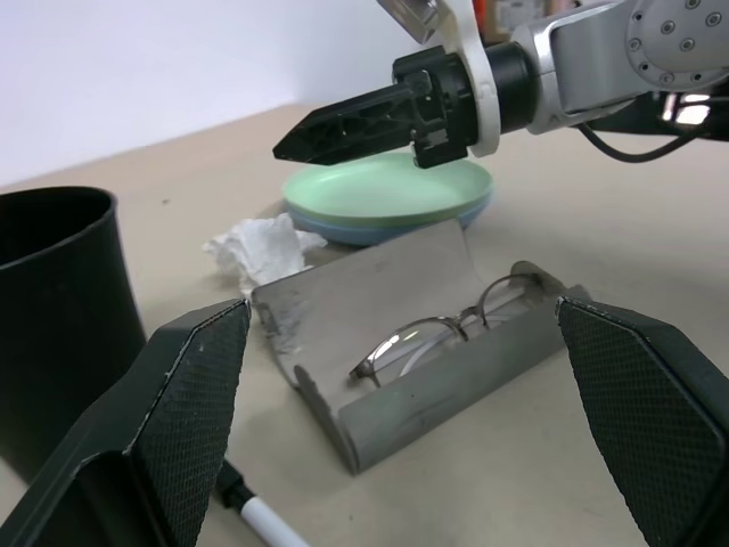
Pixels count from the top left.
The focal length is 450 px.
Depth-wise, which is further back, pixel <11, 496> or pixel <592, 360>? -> pixel <11, 496>
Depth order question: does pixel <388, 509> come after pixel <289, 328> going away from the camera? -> nope
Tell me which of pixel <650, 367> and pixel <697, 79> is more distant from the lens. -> pixel <697, 79>
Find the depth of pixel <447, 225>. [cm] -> around 28.1 centimeters
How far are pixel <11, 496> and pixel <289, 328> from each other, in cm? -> around 13.9 centimeters
